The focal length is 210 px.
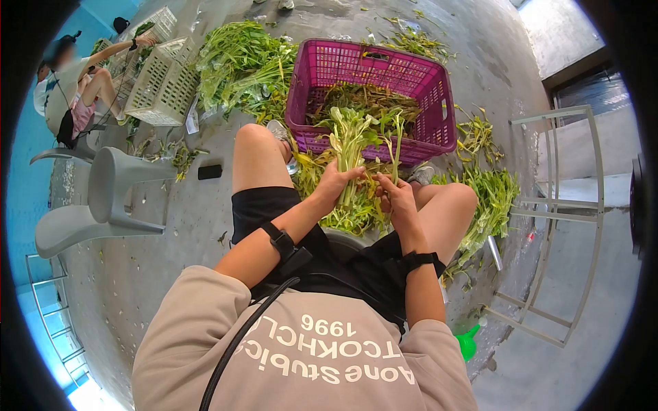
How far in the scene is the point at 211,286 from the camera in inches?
11.26

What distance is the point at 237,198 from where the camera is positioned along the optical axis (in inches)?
17.55

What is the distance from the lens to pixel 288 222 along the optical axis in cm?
40.3

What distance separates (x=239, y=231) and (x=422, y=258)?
39.7 cm

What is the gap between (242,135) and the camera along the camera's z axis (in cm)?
44.1

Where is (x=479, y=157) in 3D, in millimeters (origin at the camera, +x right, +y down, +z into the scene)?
(961, -310, 1036)

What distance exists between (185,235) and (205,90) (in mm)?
796

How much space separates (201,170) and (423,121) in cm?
118.6

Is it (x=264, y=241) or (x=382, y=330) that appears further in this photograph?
(x=264, y=241)

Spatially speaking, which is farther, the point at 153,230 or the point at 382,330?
the point at 153,230

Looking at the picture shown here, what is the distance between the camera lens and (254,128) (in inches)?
17.78

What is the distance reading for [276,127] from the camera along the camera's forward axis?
94.2cm

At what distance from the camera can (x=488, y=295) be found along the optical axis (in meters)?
1.019

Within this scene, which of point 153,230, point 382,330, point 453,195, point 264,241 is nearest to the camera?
point 382,330

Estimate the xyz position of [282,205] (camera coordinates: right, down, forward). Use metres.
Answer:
(-0.095, -0.002, 0.456)

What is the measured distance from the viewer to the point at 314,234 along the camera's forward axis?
20.05 inches

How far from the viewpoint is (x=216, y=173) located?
0.989m

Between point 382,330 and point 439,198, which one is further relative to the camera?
point 439,198

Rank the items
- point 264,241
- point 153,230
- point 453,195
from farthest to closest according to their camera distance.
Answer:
point 153,230
point 453,195
point 264,241

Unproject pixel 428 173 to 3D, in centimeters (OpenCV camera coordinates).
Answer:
(51.3, -16.8, 96.1)

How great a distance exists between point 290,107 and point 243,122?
49.1 centimetres

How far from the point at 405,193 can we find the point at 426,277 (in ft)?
0.596

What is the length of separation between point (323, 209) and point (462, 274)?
42.80 inches
